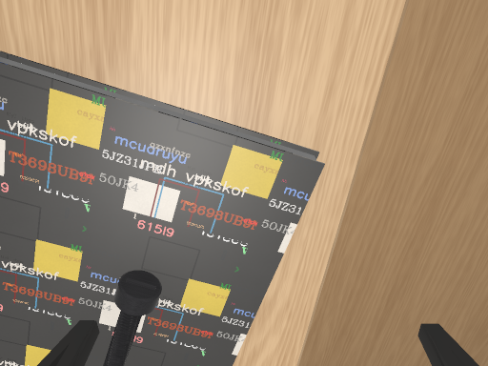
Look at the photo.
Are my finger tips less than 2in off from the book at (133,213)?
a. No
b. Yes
a
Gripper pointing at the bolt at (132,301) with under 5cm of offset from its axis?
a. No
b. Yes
a
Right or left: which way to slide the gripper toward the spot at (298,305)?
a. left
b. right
b
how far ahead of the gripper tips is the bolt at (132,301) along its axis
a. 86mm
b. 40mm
b
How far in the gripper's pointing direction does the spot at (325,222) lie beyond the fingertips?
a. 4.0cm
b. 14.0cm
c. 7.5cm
c
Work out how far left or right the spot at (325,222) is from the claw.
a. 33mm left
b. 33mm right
b
